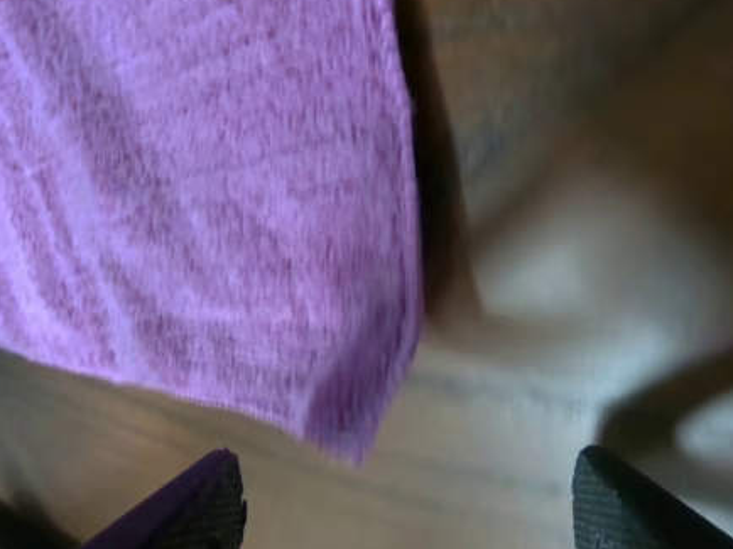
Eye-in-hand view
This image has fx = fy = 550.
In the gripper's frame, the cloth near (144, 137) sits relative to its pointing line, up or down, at 5 cm up.
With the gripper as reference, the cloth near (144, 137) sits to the left.
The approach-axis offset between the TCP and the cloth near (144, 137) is 6 cm.
